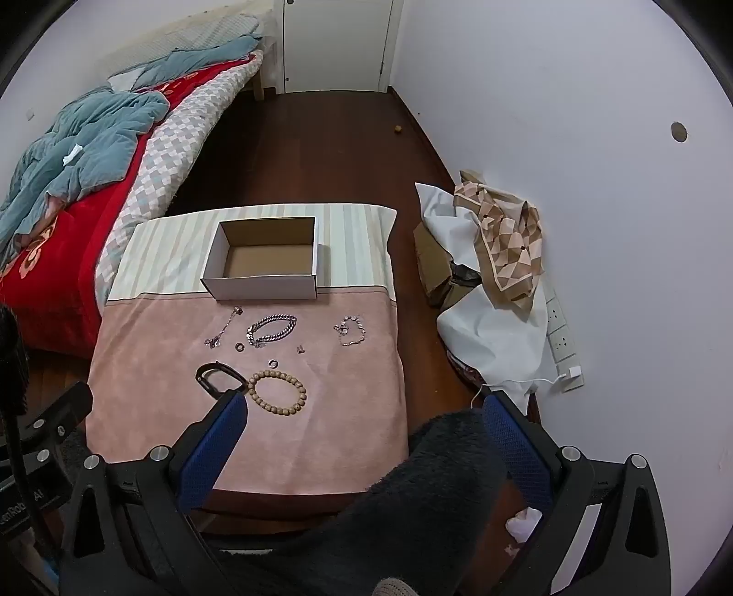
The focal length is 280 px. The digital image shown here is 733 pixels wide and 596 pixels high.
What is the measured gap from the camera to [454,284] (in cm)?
79.4

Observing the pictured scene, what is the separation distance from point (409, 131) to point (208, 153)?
125.4 centimetres

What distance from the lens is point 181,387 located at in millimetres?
357

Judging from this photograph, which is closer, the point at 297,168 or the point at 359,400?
the point at 359,400

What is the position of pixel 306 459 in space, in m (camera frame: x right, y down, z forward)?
(-0.079, 0.200, 0.340)

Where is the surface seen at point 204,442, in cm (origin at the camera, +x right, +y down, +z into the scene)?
(-5.0, 4.1, 7.1)

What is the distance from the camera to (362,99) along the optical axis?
1.73 meters

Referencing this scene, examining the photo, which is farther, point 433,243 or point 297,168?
point 297,168

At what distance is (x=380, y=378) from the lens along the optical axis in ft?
1.33

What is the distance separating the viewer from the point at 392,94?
1815 mm

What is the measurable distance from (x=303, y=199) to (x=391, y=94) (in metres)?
1.57

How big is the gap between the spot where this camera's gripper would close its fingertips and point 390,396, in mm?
281

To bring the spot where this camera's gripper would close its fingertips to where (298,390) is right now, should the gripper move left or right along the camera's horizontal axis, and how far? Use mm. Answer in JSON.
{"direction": "left", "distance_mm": 95}

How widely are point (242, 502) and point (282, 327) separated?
0.896 ft

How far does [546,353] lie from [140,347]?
98.9cm

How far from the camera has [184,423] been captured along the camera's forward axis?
1.098ft

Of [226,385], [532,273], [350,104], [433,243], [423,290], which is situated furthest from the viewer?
[350,104]

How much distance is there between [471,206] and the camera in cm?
86.9

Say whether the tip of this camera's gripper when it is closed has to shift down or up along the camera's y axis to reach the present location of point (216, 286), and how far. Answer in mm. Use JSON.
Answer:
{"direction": "up", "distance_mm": 75}

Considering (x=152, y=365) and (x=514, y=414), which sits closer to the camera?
(x=514, y=414)

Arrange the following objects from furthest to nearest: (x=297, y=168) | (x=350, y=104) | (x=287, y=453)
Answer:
(x=350, y=104), (x=297, y=168), (x=287, y=453)

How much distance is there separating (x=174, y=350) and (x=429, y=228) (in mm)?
793

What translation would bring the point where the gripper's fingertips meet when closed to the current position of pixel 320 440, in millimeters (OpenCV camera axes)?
(-60, 140, 225)

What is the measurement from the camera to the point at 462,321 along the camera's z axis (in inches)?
31.71

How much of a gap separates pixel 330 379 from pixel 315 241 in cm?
21.0

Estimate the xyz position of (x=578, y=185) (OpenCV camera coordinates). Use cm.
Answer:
(54.8, -32.2, 51.4)

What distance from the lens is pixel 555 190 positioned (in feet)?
1.97
